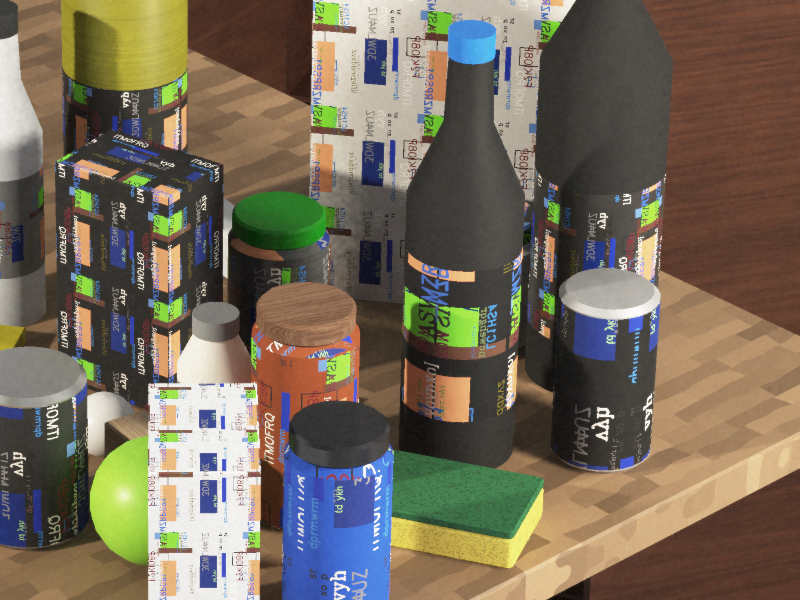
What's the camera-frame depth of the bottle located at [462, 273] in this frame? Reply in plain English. Maybe 2.38 m.
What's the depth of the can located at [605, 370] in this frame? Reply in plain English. Maybe 2.41 m.
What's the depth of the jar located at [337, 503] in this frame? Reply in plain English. Maybe 2.23 m.
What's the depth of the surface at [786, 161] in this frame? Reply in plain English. Maybe 3.40 m.
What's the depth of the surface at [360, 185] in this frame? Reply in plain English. Maybe 2.62 m.
